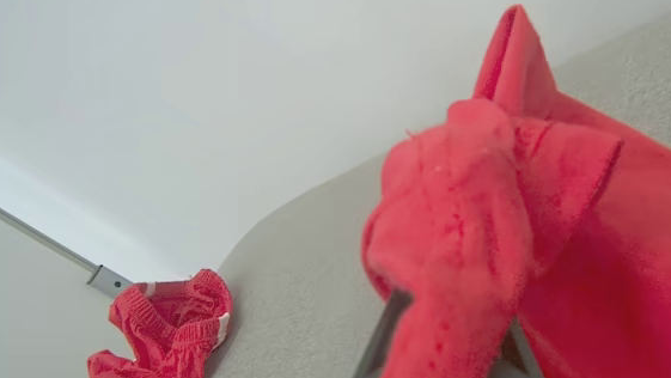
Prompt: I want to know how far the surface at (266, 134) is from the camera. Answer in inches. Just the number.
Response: 31.6

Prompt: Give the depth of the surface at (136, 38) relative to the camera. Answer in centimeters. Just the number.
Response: 78.5

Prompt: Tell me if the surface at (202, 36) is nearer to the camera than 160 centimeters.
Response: yes

